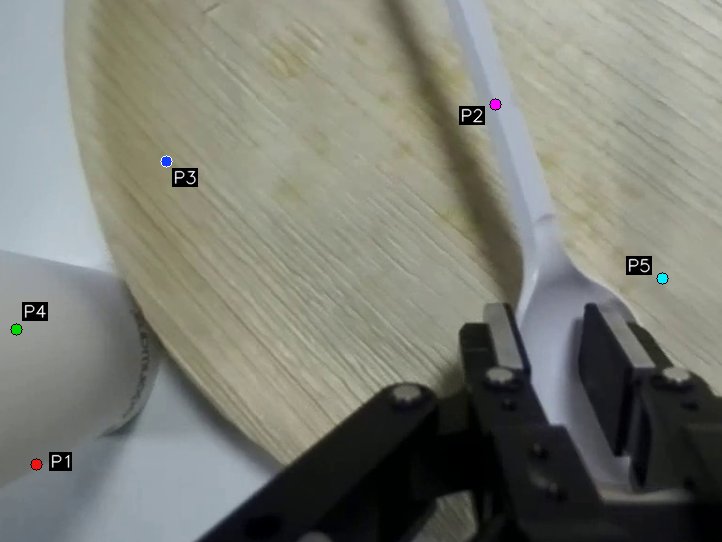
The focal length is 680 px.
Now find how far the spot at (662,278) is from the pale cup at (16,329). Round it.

0.16 meters

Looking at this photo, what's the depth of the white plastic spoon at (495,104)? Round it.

0.17 meters

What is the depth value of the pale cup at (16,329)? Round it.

0.16 meters

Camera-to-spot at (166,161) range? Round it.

0.20 meters

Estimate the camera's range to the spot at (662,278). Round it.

0.17 meters

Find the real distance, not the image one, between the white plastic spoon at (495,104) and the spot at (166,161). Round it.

0.09 meters

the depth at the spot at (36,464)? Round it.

0.18 meters

